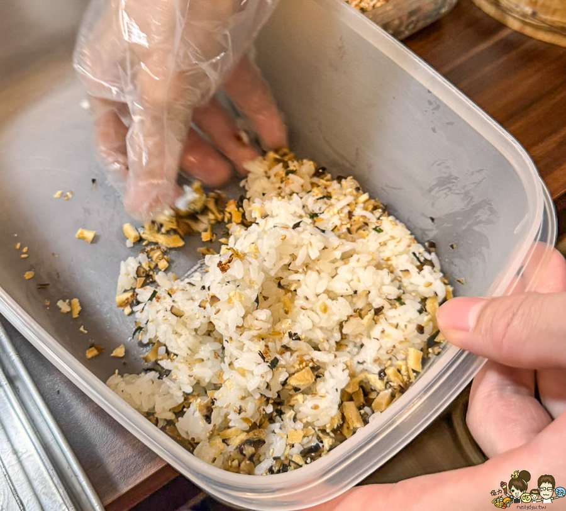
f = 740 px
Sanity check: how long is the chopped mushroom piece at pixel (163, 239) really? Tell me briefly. Estimated 0.6 inches.
